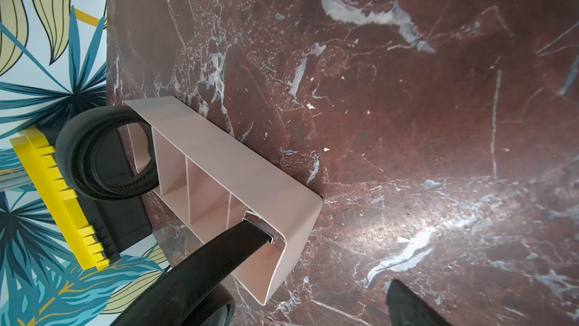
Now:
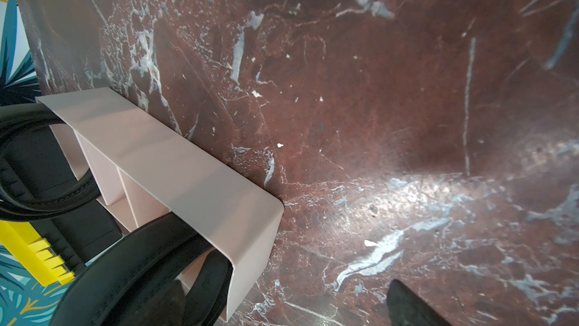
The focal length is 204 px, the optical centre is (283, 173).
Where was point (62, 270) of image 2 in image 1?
[101, 257]
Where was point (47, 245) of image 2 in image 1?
[92, 231]
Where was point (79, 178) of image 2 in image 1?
[140, 170]
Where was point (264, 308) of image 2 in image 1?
[288, 307]
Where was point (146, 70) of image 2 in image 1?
[212, 84]
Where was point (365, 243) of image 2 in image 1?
[398, 239]
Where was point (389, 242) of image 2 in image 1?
[421, 239]
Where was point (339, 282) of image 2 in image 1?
[369, 279]
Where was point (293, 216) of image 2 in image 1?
[331, 214]
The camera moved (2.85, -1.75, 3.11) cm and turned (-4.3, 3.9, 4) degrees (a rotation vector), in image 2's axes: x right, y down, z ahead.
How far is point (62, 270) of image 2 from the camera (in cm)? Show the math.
In image 1: (101, 257)
Lens distortion: small, but non-square pixels can throw off triangulation
Depth ≈ 50.7 cm
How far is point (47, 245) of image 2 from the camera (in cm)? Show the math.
In image 1: (92, 231)
Lens distortion: small
With the camera's turn undone = (92, 231) rotated by (4.3, -3.9, -4) degrees = (73, 232)
Parallax in x = 73 − 47 = 26 px
Pixels from centre = 73 − 283 = -210 px
Depth = (focal length × move right − pixels from centre × move ahead) / parallax = (204 × 2.85 − (-210) × 3.11) / 26 = (581.4 − (-653.1)) / 26 = 1234.5 / 26 = 47.5 cm
